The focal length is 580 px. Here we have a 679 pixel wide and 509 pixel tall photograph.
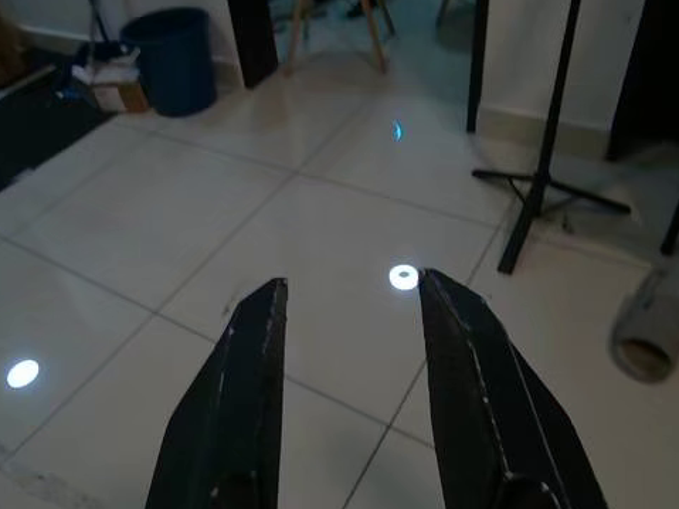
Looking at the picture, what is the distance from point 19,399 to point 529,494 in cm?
118.5

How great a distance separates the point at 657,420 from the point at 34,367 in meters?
1.092

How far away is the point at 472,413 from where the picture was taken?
0.080m

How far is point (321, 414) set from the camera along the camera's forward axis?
39.28 inches

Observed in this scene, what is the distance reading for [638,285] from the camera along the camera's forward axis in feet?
3.734

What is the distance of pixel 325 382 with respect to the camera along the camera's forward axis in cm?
103.8

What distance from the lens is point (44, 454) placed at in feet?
3.206

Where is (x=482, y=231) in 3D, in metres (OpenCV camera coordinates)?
(0.311, -0.051, 1.282)

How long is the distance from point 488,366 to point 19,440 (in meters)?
1.128

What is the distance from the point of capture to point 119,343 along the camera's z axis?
1.127 m

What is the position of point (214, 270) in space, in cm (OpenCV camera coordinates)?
(-26.9, 3.3, 125.4)

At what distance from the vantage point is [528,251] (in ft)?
4.027

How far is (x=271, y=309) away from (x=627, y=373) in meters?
1.061

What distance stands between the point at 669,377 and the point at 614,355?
3.32 inches

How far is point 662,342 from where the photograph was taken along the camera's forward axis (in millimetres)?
989

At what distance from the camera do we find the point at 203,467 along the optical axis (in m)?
0.068

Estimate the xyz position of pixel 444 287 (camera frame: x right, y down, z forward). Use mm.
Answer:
(18, 5, 99)
